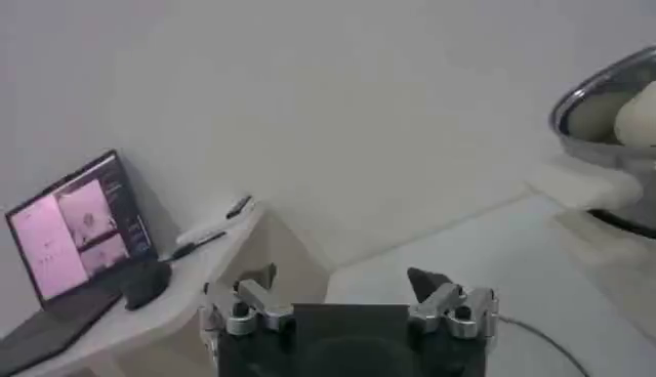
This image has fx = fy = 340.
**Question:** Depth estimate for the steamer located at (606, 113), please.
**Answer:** Around 36.2 cm

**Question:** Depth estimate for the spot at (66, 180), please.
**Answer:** Around 73.5 cm

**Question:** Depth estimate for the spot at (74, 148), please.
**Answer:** Around 72.6 cm

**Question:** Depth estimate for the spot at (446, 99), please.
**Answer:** Around 59.3 cm

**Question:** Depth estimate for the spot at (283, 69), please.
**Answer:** Around 61.4 cm

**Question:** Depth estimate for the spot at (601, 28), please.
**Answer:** Around 51.8 cm

